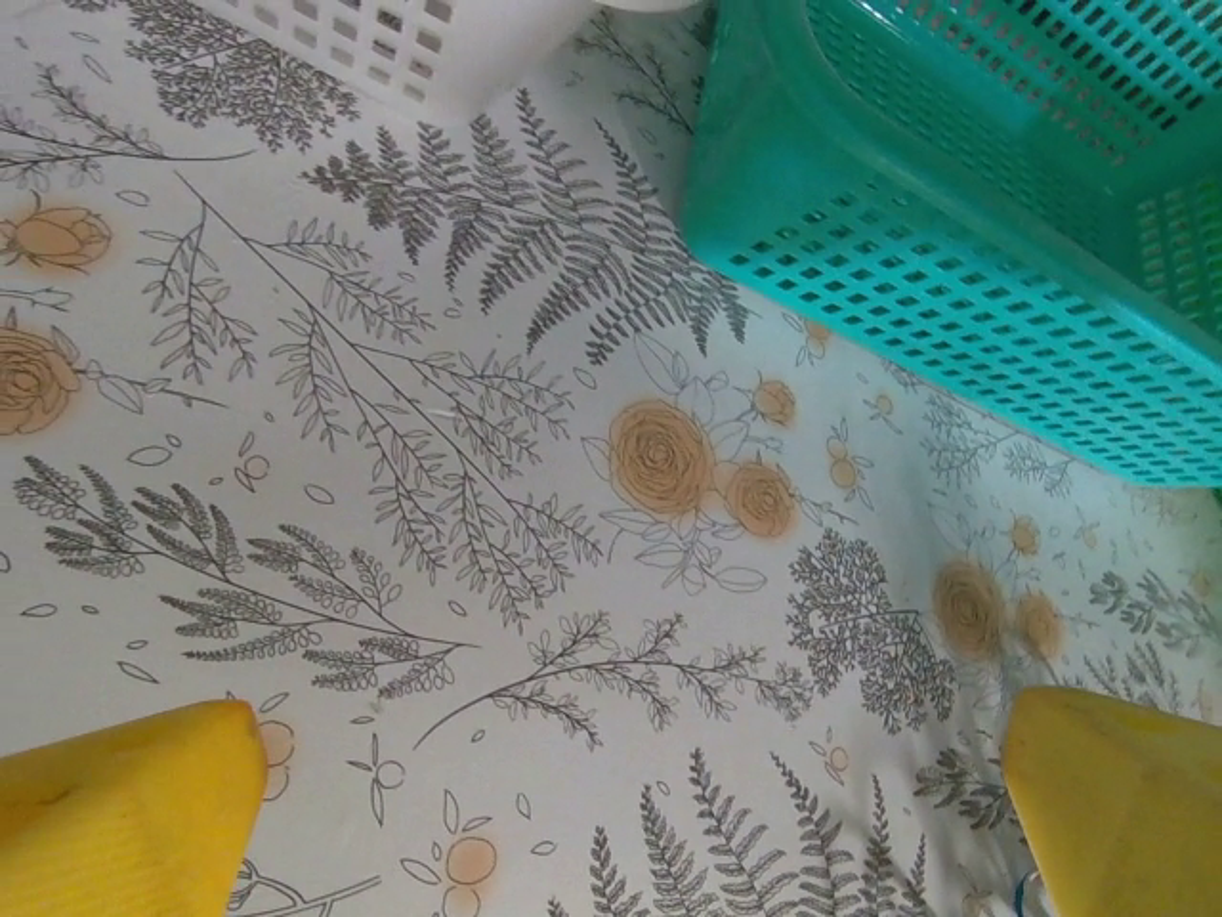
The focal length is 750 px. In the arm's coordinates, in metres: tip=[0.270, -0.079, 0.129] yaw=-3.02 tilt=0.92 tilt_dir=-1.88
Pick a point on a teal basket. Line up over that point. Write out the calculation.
Teal basket: pixel (993, 230)
Spot straight below the gripper: (414, 734)
Offset right in the image: about 0.109 m
Offset up in the image: about 0.117 m
Image right, in the arm's axes = (cos(yaw), sin(yaw)) = (cos(-3.02), sin(-3.02)) = (-0.993, -0.121)
Image up, in the arm's axes = (-sin(yaw), cos(yaw)) = (0.121, -0.993)
Move = offset right * image right + offset up * image up = 0.109 * (-0.993, -0.121) + 0.117 * (0.121, -0.993) = (-0.094, -0.129) m
Goal = tip + move = (0.270, -0.079) + (-0.094, -0.129) = (0.176, -0.208) m
Distance to move = sqrt((-0.094)^2 + (-0.129)^2) = 0.160 m
Lined up to begin with (within 0.02 m)? 0.160 >= 0.02, so no
